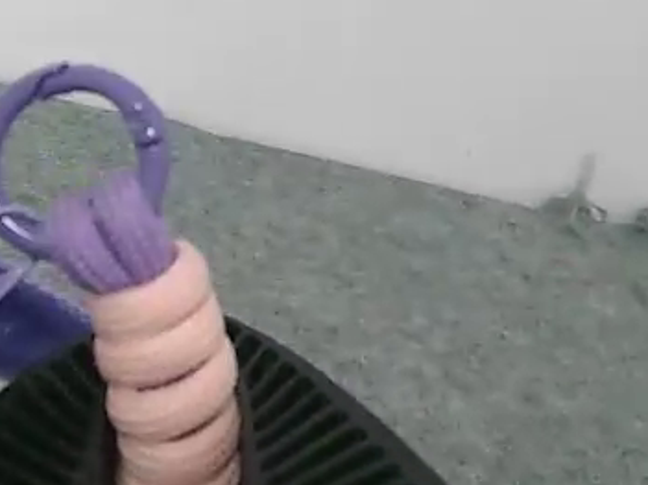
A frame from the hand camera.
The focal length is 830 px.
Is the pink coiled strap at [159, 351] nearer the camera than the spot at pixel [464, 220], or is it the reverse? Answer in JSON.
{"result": "pink coiled strap at [159, 351]"}
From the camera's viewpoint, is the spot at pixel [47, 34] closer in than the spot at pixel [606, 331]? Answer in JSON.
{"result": true}
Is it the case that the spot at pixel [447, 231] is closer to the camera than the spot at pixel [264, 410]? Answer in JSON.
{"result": false}
